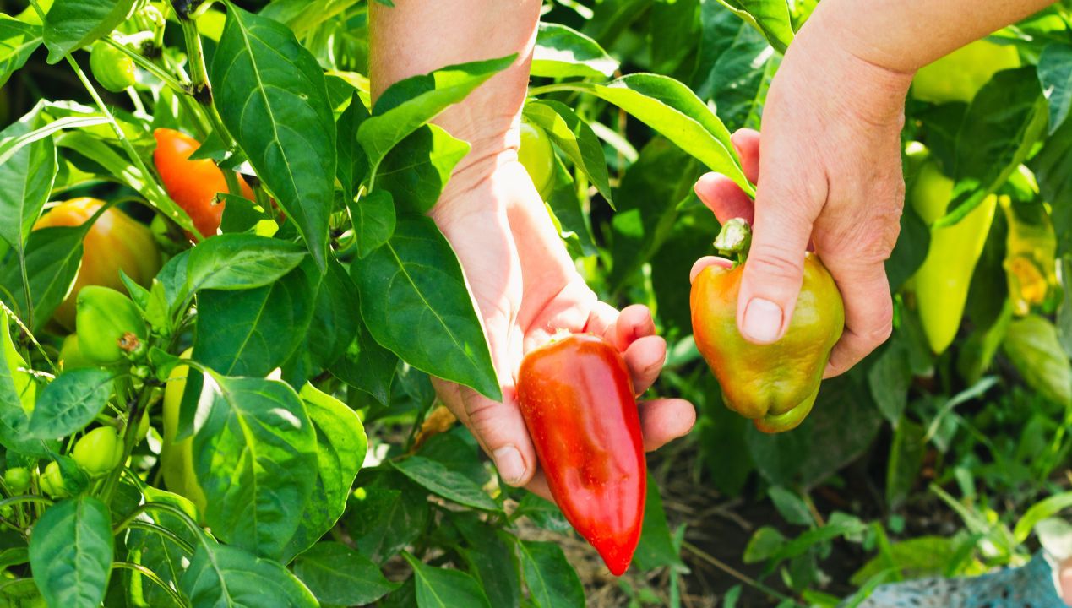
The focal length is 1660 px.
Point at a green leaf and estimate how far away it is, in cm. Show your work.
Location: (676, 119)
Edge pixels: (562, 84), (753, 187)
Size in pixels = sqrt((753 - 562)^2 + (187 - 84)^2) = 217 px
Actual size ≈ 9.8 cm
Distance from the camera = focal length * actual size / size in pixels = 1660 * 9.8 / 217 = 75.0 cm
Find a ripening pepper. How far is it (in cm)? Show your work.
Location: (589, 440)
Edge pixels: (561, 339), (623, 571)
Size in pixels = sqrt((623 - 561)^2 + (571 - 339)^2) = 240 px
Actual size ≈ 11.2 cm
Distance from the camera = focal length * actual size / size in pixels = 1660 * 11.2 / 240 = 77.5 cm
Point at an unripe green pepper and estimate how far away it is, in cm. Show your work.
Location: (765, 365)
Edge pixels: (727, 223), (796, 425)
Size in pixels = sqrt((796 - 727)^2 + (425 - 223)^2) = 213 px
Actual size ≈ 10.0 cm
Distance from the camera = focal length * actual size / size in pixels = 1660 * 10.0 / 213 = 77.9 cm
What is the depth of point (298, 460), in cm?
63.3
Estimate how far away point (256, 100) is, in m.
0.660
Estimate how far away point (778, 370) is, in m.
0.781
